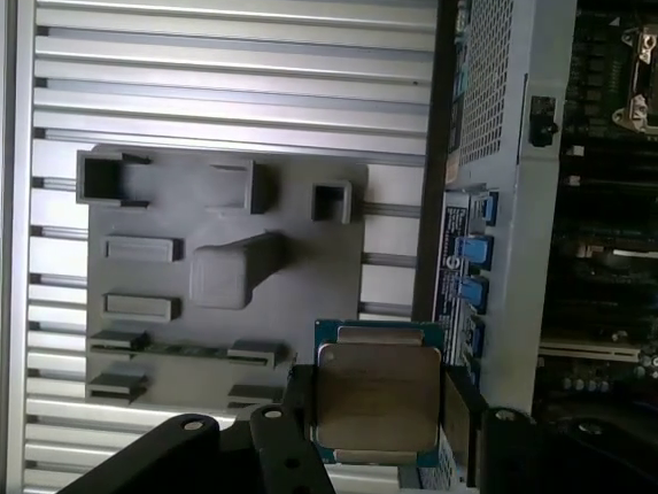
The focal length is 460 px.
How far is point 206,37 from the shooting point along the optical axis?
13.92 inches

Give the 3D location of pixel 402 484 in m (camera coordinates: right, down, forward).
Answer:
(0.055, 0.177, 0.336)

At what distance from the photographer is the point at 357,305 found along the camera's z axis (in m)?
0.359

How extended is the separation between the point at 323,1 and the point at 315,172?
0.131m

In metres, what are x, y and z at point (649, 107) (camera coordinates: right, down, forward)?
(0.227, -0.099, 0.311)

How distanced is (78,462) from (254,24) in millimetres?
391

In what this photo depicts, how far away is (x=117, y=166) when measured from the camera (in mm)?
360

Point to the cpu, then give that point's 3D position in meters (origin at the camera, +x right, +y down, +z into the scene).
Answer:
(378, 390), at (0.017, 0.050, 0.157)

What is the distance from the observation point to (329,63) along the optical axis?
0.348 m

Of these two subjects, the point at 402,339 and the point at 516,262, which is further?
the point at 516,262

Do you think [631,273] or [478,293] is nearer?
[478,293]

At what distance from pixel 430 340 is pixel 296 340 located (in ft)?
0.711

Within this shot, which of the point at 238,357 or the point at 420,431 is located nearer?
the point at 420,431

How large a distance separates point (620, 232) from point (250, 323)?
288mm

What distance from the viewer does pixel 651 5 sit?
12.09 inches

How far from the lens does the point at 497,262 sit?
0.637 feet

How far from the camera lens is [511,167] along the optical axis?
0.185m

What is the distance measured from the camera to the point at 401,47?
343mm
